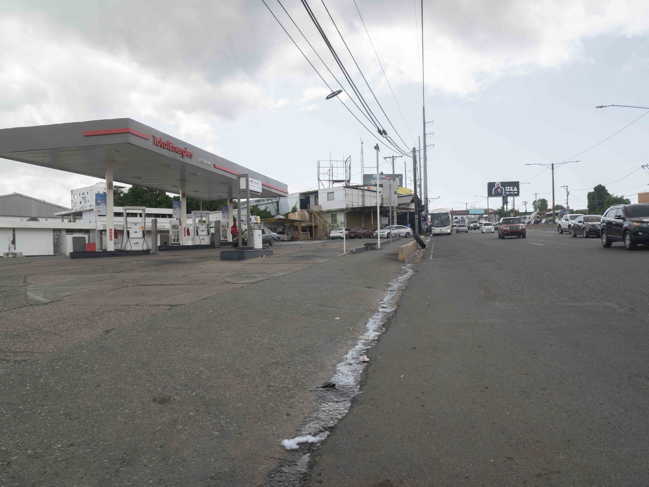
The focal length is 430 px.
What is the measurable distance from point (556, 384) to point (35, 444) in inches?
160

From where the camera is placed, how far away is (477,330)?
5.78m

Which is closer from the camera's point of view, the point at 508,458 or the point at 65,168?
the point at 508,458

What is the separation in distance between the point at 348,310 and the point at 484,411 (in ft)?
14.1

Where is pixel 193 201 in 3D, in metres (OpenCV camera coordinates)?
(-22.46, -7.19, 73.37)

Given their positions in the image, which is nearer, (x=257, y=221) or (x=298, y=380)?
(x=298, y=380)

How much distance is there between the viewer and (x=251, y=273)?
12.5 meters

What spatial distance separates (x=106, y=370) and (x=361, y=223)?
60.9 metres

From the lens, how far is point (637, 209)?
15.3 meters

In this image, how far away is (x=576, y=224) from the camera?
2829 cm

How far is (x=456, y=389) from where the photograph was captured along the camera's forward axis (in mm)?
3768

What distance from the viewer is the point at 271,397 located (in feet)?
12.3

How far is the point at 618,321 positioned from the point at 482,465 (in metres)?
4.42

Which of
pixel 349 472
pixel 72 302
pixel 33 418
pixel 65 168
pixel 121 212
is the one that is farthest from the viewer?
pixel 121 212

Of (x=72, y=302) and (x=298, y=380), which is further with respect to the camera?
(x=72, y=302)

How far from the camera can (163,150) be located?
2166cm

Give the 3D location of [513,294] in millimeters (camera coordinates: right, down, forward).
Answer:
(3679, 985, 8275)

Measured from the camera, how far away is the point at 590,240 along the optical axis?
72.3 feet

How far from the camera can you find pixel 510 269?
12.1 m

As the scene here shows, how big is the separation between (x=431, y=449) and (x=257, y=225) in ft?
85.6

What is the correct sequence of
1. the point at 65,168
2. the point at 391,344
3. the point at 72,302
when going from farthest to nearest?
the point at 65,168, the point at 72,302, the point at 391,344

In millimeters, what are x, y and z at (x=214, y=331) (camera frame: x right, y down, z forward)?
(-1476, 1177, 5731)

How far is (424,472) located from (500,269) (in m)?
10.7
